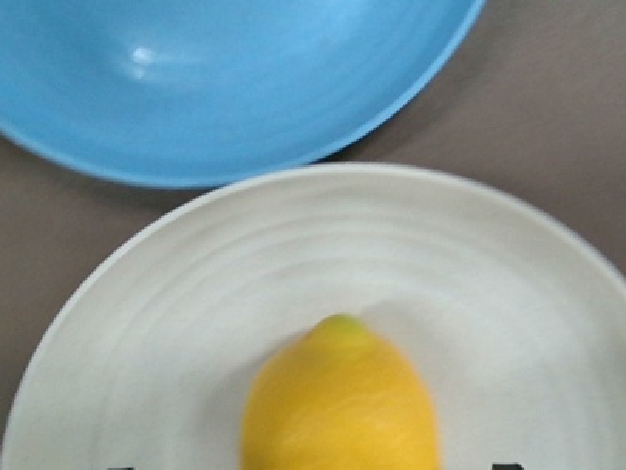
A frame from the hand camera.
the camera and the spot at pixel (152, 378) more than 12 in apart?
no
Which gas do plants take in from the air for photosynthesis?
Carbon dioxide
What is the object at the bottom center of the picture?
It is a yellow lemon.
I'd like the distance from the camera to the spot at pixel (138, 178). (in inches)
That's 7.1 in.
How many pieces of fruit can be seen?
There is one piece of fruit.
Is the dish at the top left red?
No, the dish at the top left is blue.
